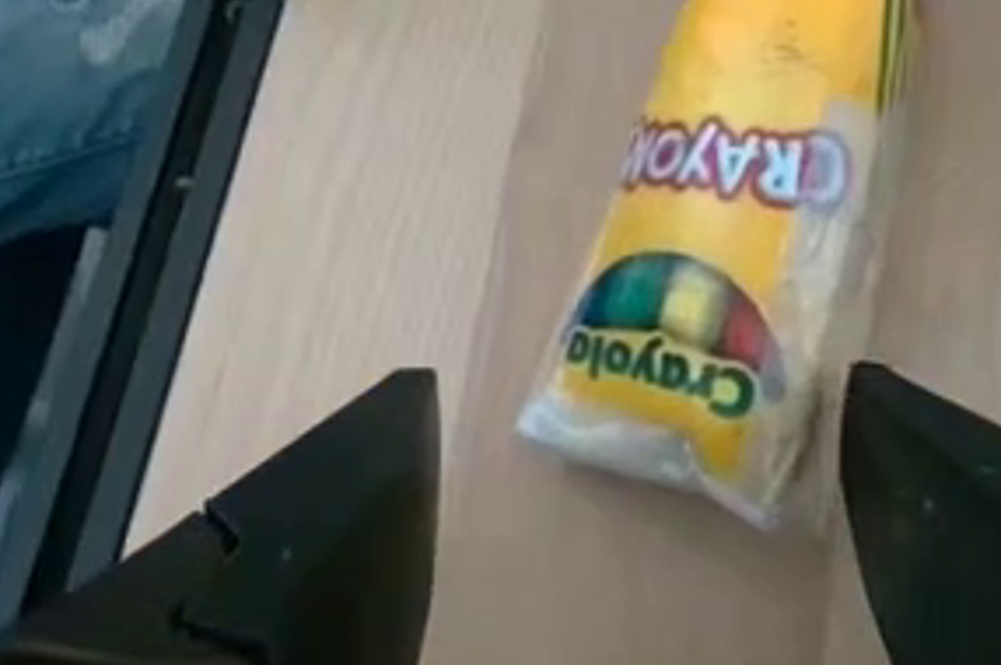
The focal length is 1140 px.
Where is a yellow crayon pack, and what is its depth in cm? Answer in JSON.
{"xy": [736, 250], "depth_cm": 11.3}
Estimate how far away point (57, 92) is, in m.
0.553
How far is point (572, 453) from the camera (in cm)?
12.9
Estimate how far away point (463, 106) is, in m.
0.161
